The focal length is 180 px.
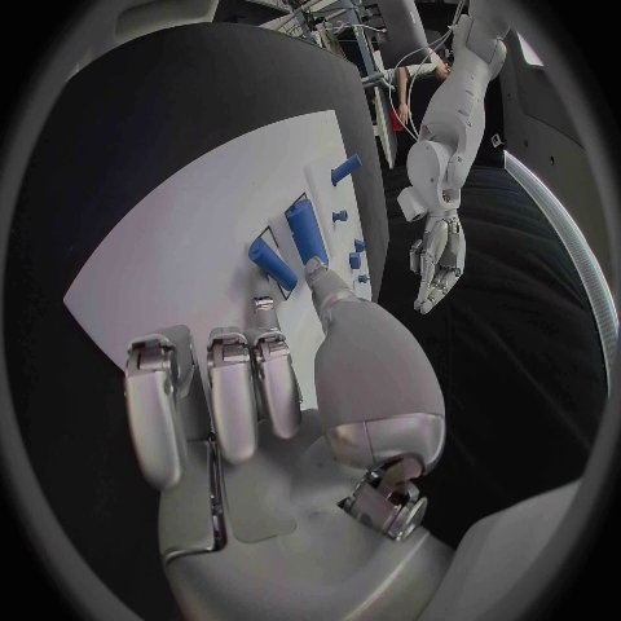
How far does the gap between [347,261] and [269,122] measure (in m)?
0.213

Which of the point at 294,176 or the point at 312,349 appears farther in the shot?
the point at 312,349

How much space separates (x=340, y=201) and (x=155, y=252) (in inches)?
10.34

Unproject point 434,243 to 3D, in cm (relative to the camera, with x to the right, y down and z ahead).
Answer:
(23.6, -9.8, 26.0)

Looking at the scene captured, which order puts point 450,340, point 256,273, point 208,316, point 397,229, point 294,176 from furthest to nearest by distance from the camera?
point 397,229 > point 450,340 > point 294,176 > point 256,273 > point 208,316

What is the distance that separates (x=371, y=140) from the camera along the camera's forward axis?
447 mm

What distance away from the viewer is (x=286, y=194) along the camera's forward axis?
0.163 m

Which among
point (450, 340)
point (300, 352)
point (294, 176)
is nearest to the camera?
point (294, 176)

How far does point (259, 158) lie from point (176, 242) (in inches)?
3.79

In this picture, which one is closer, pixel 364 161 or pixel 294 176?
pixel 294 176

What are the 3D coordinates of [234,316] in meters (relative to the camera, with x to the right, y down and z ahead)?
(-0.055, 0.004, 0.129)

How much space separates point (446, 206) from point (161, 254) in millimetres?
386

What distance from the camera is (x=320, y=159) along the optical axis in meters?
0.206

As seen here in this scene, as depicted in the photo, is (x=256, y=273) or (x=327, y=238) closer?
(x=256, y=273)

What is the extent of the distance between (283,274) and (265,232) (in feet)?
0.115

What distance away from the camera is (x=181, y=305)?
9.5 cm

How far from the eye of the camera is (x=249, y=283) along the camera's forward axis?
13.8 centimetres

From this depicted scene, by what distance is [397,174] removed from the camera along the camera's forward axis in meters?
1.759

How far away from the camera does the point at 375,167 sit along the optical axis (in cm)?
48.0

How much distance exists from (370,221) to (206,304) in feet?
1.476

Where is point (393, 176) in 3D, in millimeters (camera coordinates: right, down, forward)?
(1101, -1335, 1763)

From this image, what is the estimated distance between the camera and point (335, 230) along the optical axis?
25.1cm

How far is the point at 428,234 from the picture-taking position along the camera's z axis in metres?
0.280
